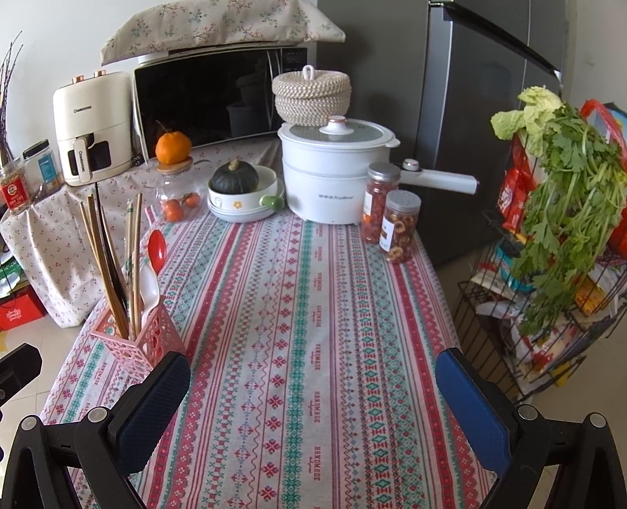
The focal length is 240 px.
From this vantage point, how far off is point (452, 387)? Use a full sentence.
Point (452, 387) is at a depth of 8.9 centimeters.
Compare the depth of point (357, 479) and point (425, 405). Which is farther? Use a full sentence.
Of point (357, 479) and point (425, 405), the one farther from the camera is point (425, 405).
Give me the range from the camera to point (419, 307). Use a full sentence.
The distance between the lens and point (419, 307) is 43.0 centimeters.
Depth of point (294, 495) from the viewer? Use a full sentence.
From the lens, point (294, 495) is about 22.3 centimeters away.
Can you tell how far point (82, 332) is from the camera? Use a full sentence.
The distance from the camera to point (82, 332) is 36.2 centimeters.
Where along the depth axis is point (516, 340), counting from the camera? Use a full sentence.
The image puts point (516, 340) at a depth of 43.2 centimeters.
